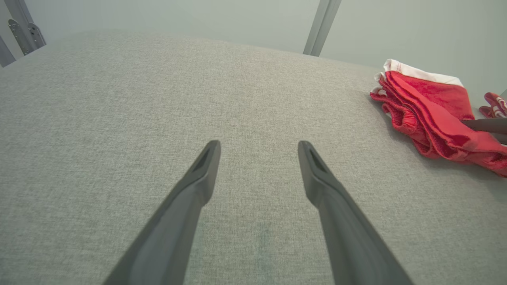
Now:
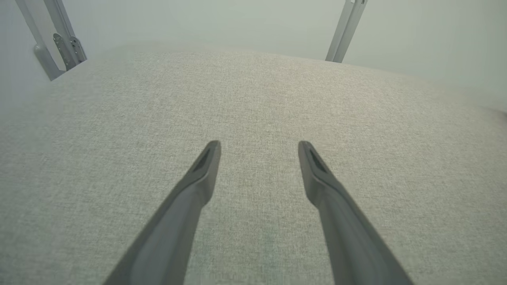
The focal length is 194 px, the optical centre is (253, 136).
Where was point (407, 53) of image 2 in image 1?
[381, 47]
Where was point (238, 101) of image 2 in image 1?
[203, 94]
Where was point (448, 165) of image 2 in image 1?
[413, 158]
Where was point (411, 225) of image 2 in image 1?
[374, 219]
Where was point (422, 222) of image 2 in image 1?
[385, 216]
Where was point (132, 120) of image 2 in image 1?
[81, 114]
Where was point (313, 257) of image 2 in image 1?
[273, 257]
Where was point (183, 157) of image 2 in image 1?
[136, 155]
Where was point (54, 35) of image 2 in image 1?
[10, 21]
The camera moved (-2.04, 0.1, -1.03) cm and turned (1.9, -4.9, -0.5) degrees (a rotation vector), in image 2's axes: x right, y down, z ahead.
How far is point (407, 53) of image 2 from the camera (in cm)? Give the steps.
Match in image 1: (381, 47)
Lens distortion: too large to triangulate
Depth ≈ 68.1 cm
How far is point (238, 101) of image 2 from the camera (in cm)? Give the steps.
Match in image 1: (203, 94)
Lens distortion: small
Without the rotation = (203, 94) rotated by (-1.9, 4.9, 0.5) degrees = (221, 101)
Disparity in x = 221 − 238 = -17 px
Pixels from centre = 221 − 253 = -32 px
Depth = (focal length × move right − pixels from centre × move ahead) ÷ disparity = (194 × (-2.04) − (-32) × (-1.03)) ÷ (-17) = (-395.76 − 32.96) ÷ (-17) = -428.72 ÷ (-17) = 25.2 cm
